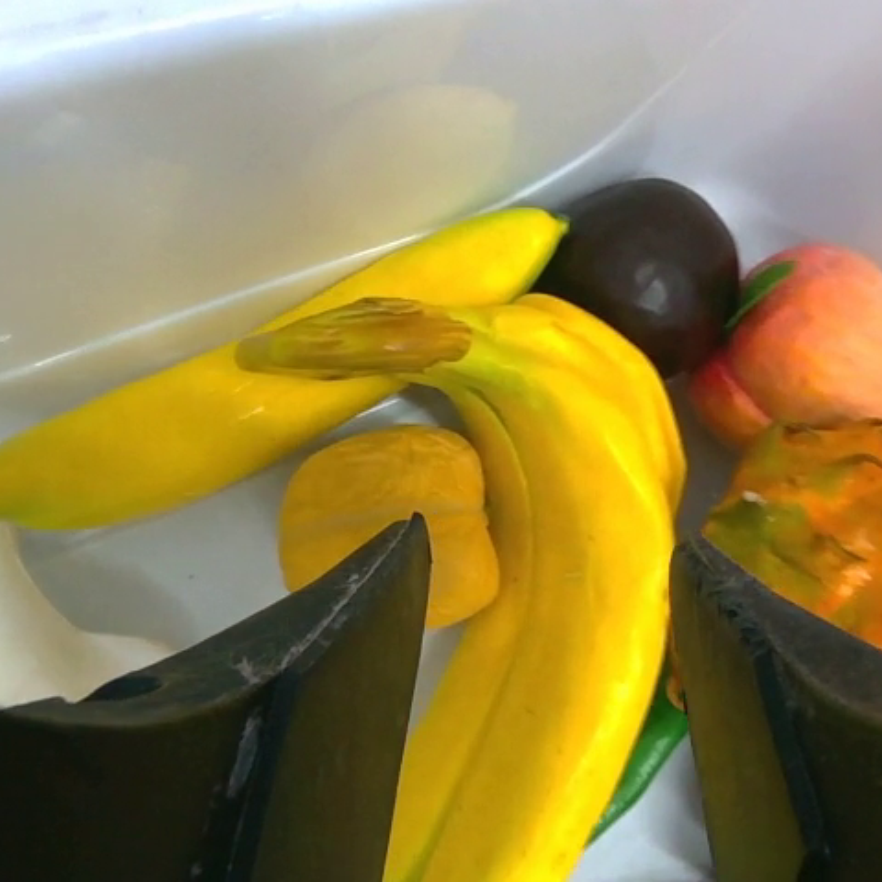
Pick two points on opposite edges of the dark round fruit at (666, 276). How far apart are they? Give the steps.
True size ≈ 5.8 cm
Opposite edges: (566, 208), (728, 318)
Size in pixels = √((728 - 566)² + (318 - 208)²) = 196 px
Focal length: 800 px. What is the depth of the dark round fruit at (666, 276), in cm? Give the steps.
Depth = focal length · true size / size in pixels = 800 · 5.8 / 196 = 23.7 cm
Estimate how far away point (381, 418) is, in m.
0.23
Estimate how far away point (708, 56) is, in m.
0.20
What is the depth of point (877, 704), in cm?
7.1
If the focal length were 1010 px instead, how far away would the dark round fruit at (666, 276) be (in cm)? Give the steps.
Depth = focal length · true size / size in pixels = 1010 · 5.8 / 196 = 29.9 cm
